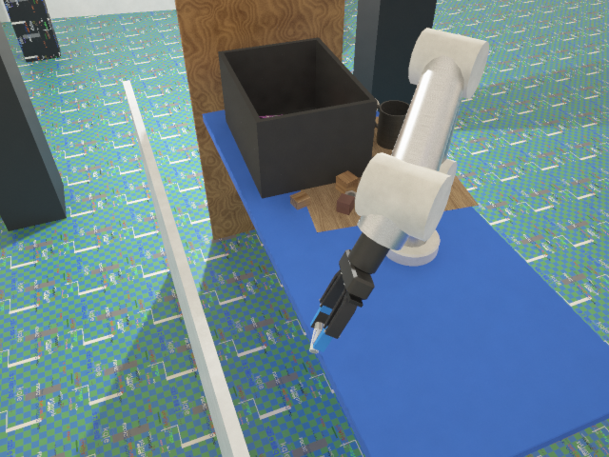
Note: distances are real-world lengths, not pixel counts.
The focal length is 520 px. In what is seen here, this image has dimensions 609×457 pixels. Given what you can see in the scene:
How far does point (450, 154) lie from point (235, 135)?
1.451 m

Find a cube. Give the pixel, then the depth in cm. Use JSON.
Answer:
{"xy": [346, 182], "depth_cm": 130.8}

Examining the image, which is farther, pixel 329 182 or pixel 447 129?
pixel 329 182

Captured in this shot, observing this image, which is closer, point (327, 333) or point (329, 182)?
point (327, 333)

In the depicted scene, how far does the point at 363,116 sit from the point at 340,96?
201 mm

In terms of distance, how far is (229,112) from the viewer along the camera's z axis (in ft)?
4.915

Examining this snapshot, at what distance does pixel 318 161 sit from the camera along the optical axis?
1.308 meters

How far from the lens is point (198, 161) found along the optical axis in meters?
2.560

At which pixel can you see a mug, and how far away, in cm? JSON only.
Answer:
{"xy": [390, 122], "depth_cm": 143.1}

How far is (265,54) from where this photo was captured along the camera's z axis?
1493mm

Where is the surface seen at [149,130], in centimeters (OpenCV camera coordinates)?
(-81.8, -51.6, 276.6)

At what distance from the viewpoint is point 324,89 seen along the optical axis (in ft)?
5.085

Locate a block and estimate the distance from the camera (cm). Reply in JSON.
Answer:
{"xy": [300, 200], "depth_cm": 127.9}

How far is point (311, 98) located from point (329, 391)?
3.022 feet

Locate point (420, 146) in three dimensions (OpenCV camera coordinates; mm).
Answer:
(170, -121, 768)

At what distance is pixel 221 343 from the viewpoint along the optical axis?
1.772 m

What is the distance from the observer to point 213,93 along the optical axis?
68.26 inches

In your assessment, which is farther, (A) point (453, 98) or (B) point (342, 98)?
(B) point (342, 98)

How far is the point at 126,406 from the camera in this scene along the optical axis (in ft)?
5.254

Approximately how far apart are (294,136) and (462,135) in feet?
5.731
